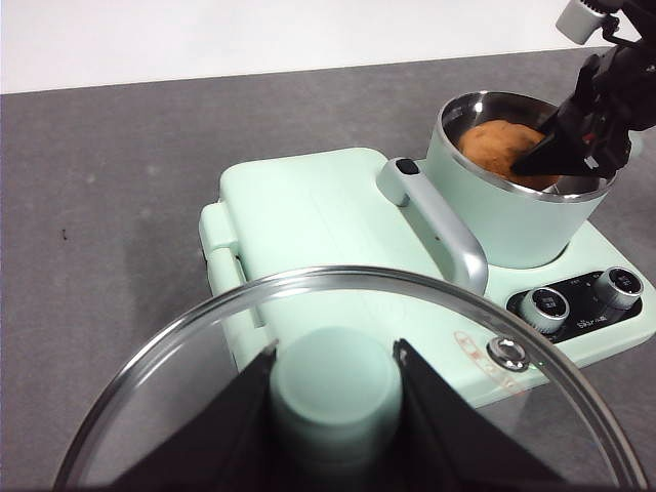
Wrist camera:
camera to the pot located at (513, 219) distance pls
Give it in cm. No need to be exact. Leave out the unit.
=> 38
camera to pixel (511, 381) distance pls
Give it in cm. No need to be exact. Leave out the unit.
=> 17
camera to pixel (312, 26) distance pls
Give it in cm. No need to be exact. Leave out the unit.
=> 69
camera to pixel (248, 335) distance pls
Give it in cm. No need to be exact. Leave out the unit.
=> 17
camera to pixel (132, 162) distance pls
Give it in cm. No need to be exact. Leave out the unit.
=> 54
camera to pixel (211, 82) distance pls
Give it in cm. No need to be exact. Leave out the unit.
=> 68
